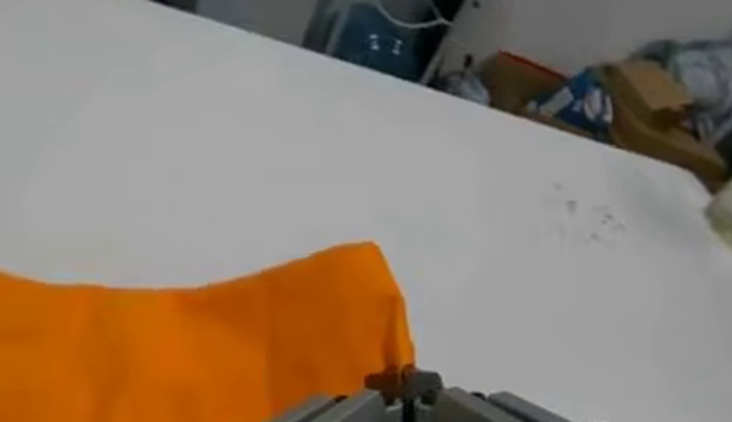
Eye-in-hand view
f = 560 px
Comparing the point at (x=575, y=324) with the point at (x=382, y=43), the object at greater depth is the point at (x=382, y=43).
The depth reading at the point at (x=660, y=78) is 85.2in.
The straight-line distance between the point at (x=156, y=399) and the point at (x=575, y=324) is 13.3in.
